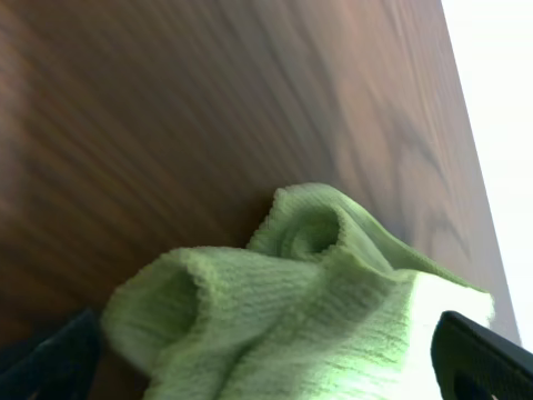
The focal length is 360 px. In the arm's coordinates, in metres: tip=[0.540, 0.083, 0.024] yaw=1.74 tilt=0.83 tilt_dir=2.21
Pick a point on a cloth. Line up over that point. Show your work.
Cloth: at (297, 317)
Spot straight below the gripper: (251, 325)
Error right in the picture: about 0.015 m
Error up in the picture: about -0.002 m
Picture right, in the arm's axes = (cos(yaw), sin(yaw)) = (cos(1.74), sin(1.74)) = (-0.168, 0.986)
Picture up, in the arm's axes = (-sin(yaw), cos(yaw)) = (-0.986, -0.168)
Move = error right * picture right + error up * picture up = 0.015 * (-0.168, 0.986) + (-0.002) * (-0.986, -0.168) = (-0.001, 0.015) m
Goal = tip + move = (0.540, 0.083) + (-0.001, 0.015) = (0.539, 0.098) m
Distance to move = sqrt((-0.001)^2 + 0.015^2) = 0.015 m
Lined up before the move (within 0.02 m)? 0.015 < 0.02, so yes
